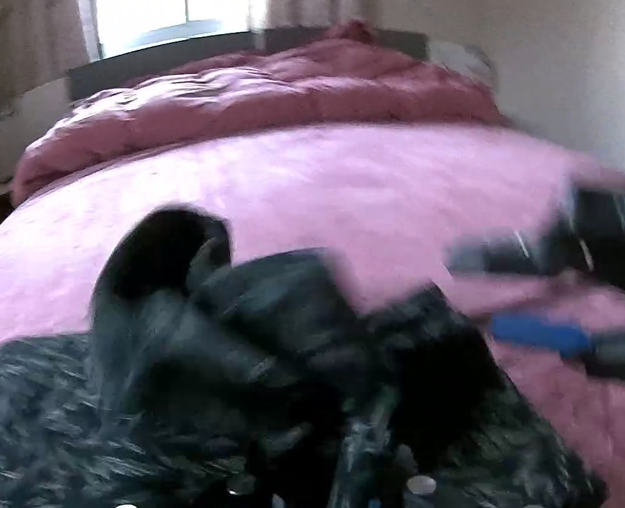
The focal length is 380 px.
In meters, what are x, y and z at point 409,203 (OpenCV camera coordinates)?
(0.135, -0.074, 0.516)

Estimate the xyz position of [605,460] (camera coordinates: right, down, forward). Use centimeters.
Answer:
(19.4, 12.3, 16.0)

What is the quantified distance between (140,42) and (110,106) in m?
1.02

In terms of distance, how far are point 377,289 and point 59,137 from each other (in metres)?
1.15

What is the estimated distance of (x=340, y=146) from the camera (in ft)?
2.79

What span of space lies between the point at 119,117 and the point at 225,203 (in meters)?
0.75

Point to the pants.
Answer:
(94, 432)

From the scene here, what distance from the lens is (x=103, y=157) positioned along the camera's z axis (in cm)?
100.8

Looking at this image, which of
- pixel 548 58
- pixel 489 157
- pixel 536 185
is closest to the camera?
pixel 536 185

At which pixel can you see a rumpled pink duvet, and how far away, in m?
(264,80), 1.317 m

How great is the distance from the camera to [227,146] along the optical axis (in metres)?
0.94

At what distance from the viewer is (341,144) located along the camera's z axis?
0.88 metres

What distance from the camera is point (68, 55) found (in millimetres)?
1450

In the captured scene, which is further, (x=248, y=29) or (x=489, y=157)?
(x=248, y=29)

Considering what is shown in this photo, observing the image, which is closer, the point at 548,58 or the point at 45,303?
the point at 45,303

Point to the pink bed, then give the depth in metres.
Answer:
(295,201), 0.537 metres

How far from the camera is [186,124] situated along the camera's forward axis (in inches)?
41.95

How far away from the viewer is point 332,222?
463 millimetres

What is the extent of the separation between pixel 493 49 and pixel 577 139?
95.4cm

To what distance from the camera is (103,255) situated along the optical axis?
44.6 centimetres
